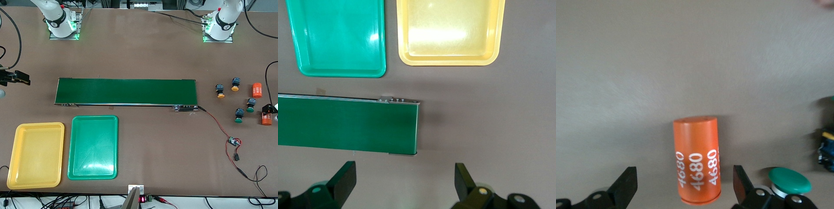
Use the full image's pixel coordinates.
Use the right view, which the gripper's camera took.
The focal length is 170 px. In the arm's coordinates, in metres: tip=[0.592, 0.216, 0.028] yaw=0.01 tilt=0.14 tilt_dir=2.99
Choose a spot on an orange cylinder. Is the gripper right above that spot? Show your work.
Orange cylinder: at (696, 163)
Spot straight below the gripper: (685, 170)
Error right in the picture: about 0.012 m
Error up in the picture: about 0.008 m
Picture right, in the arm's axes = (cos(yaw), sin(yaw)) = (cos(0.01), sin(0.01)) = (1.000, 0.010)
Picture up, in the arm's axes = (-sin(yaw), cos(yaw)) = (-0.010, 1.000)
Move = error right * picture right + error up * picture up = 0.012 * (1.000, 0.010) + 0.008 * (-0.010, 1.000) = (0.012, 0.008) m
Target = tip + move = (0.592, 0.216) + (0.012, 0.008) = (0.604, 0.224) m
Length of the move = sqrt(0.012^2 + 0.008^2) = 0.014 m
Lined up (within 0.02 m)? 0.014 < 0.02, so yes
